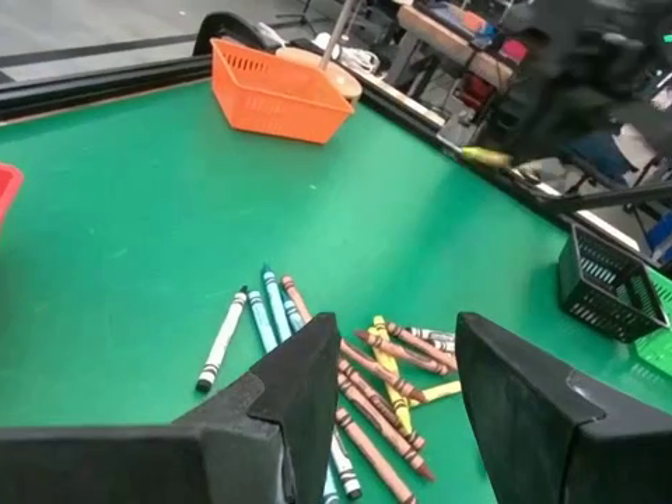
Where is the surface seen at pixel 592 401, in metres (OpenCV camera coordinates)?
(0.037, 0.021, 0.062)

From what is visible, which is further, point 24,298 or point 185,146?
point 185,146

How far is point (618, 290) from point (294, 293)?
0.478 metres

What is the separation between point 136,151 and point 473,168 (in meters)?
0.528

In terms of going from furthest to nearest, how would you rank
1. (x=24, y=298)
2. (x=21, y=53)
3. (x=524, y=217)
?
(x=21, y=53)
(x=524, y=217)
(x=24, y=298)

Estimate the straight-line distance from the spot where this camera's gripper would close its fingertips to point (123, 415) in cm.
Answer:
19.2

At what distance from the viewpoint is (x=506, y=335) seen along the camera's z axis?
9.0 cm

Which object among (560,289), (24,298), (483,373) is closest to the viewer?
(483,373)

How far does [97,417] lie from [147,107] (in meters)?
0.337

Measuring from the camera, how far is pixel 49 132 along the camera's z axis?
1.229 ft

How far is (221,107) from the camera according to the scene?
514 mm

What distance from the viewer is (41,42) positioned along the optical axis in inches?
73.88

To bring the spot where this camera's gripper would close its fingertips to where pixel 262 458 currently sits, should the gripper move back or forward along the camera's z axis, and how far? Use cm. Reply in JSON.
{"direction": "back", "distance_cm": 5.7}

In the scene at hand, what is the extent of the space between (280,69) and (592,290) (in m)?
0.455

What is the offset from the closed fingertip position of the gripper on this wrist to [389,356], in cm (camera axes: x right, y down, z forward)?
(2.6, 5.9, 23.3)

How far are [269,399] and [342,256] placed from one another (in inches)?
14.01

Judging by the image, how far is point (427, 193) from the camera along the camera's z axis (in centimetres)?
60.6

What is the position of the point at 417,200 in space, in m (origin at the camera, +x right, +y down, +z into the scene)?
(0.105, -0.065, 0.578)

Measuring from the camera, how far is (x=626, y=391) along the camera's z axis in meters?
0.453

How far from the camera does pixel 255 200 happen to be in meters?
0.429

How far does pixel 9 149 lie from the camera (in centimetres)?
34.1

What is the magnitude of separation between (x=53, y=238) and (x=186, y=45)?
8.324 feet

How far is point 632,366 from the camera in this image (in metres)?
0.495

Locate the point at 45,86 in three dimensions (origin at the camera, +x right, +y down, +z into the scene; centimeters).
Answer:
(-24.6, -14.1, 39.3)

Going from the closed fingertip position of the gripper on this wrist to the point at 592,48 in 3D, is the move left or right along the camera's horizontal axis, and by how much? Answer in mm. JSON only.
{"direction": "right", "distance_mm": 177}

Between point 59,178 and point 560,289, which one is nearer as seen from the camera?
point 59,178

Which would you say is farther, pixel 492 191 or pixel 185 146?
pixel 492 191
